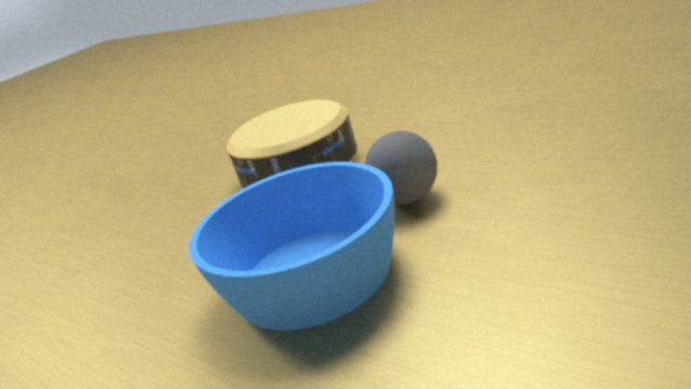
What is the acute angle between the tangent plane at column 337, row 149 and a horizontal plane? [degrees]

90 degrees

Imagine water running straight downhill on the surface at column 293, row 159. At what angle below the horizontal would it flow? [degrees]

90 degrees

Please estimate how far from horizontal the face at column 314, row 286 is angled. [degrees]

77 degrees

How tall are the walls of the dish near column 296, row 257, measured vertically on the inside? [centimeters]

3.5 cm

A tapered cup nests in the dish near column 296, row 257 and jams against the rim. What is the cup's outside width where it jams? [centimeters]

9.0 cm

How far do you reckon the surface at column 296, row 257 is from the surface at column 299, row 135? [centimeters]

9.3 cm

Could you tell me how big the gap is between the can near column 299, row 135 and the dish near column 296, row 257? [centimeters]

4.6 cm

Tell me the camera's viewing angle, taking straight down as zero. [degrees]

64 degrees

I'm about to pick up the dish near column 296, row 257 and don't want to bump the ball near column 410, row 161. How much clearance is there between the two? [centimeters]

1.0 cm

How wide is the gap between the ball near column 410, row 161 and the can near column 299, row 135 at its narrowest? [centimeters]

4.5 cm

